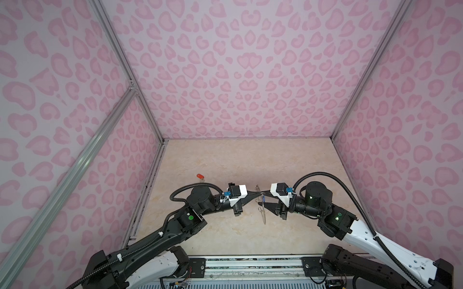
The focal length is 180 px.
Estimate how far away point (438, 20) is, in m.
0.61
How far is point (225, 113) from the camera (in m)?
1.12
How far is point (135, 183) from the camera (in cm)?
99.3
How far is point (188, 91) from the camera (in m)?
1.00
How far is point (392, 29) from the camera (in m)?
0.75
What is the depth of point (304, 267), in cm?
74.4
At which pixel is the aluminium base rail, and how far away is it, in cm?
(282, 268), 76.1 cm
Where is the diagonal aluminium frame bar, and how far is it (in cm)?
(131, 91), 90.0 cm
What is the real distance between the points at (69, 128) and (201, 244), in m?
0.67
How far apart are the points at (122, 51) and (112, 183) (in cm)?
59.9
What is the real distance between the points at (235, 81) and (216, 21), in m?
0.27
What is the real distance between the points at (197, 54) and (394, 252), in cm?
100.8
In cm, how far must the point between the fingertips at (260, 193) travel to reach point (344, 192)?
24.7
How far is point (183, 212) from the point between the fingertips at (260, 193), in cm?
25.3
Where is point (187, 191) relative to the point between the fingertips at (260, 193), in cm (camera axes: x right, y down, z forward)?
-20.3, -3.7, -14.9
